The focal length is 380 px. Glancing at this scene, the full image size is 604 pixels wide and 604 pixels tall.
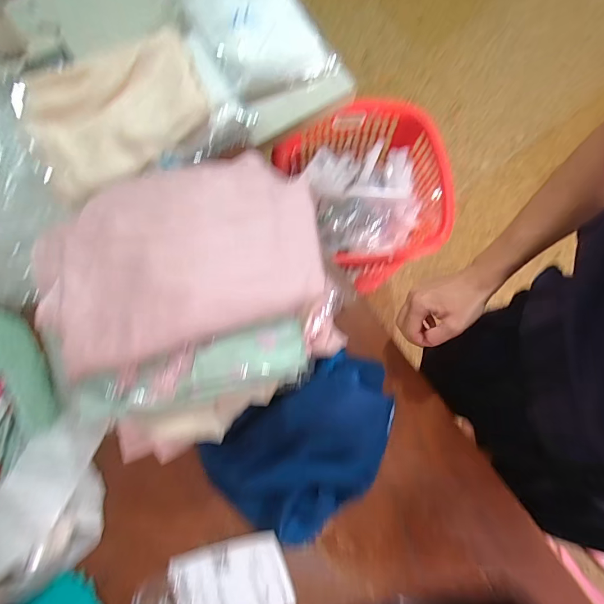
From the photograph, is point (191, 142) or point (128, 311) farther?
point (191, 142)

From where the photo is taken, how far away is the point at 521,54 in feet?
5.498

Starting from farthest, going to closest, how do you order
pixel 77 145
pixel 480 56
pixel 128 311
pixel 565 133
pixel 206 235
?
pixel 480 56 → pixel 565 133 → pixel 77 145 → pixel 206 235 → pixel 128 311

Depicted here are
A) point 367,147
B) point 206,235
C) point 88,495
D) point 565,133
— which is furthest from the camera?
point 565,133

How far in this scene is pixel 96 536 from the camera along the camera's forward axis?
1.682 feet

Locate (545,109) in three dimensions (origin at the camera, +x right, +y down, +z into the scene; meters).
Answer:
(1.044, -0.825, 1.628)

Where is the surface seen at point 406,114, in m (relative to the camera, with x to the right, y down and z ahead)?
(0.263, -0.475, 0.961)

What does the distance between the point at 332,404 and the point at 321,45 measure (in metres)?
0.661

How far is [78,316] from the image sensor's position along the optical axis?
0.383 m

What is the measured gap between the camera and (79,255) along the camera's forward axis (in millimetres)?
411

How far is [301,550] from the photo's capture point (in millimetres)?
514

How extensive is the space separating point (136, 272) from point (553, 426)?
18.52 inches

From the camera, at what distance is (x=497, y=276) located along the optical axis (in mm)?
463

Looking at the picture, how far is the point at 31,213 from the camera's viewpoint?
0.579 meters

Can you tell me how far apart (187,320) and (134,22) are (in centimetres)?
81.4

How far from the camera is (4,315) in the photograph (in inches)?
21.74

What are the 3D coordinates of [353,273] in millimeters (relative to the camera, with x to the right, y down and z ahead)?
(141, -77, 1036)

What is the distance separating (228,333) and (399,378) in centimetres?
30.1

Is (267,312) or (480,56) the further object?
(480,56)

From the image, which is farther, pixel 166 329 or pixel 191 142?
pixel 191 142

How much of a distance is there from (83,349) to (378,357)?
0.398 meters

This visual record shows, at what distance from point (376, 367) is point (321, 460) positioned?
15.5 cm

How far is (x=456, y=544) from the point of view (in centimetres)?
52.9
